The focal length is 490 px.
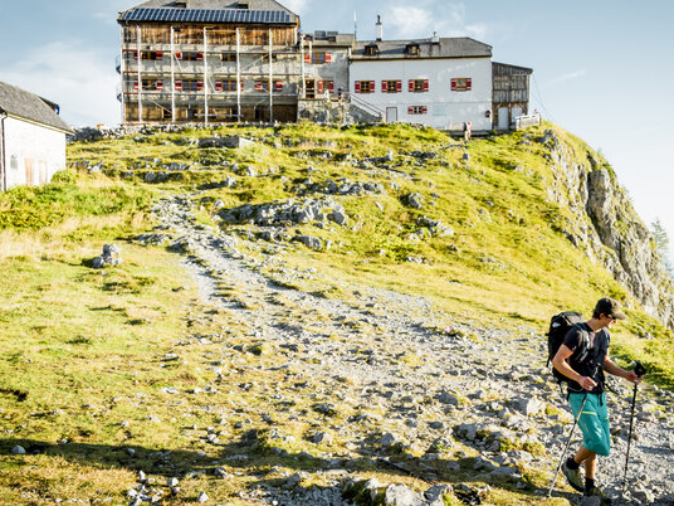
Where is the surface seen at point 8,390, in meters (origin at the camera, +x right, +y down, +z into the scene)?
(-6.56, 2.76, 10.18)

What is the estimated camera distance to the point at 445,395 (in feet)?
36.4

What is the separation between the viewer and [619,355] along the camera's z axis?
50.0 feet

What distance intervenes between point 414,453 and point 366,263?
2031 cm

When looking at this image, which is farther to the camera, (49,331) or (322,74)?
(322,74)

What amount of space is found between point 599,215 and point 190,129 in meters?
50.0

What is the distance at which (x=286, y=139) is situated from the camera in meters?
55.1

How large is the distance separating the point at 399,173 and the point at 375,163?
4.05 meters

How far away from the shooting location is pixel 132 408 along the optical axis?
9648 mm

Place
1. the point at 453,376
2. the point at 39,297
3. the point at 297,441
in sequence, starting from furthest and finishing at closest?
the point at 39,297
the point at 453,376
the point at 297,441

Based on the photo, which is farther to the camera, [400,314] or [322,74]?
[322,74]

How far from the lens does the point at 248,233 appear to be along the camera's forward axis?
102ft

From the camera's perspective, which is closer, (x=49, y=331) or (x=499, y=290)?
(x=49, y=331)

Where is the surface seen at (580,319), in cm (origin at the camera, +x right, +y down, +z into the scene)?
(374, 101, 731)

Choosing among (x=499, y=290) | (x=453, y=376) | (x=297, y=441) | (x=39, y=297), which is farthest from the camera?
(x=499, y=290)

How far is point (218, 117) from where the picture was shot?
65.1 meters

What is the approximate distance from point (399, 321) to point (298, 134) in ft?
139

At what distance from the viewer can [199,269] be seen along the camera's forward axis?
23696 millimetres

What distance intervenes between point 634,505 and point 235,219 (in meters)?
30.3

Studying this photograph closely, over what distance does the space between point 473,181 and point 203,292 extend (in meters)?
32.9

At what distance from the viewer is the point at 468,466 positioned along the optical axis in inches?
308

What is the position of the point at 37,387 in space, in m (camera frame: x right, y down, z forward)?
(-6.14, 2.75, 10.41)

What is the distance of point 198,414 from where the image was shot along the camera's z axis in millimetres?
9536
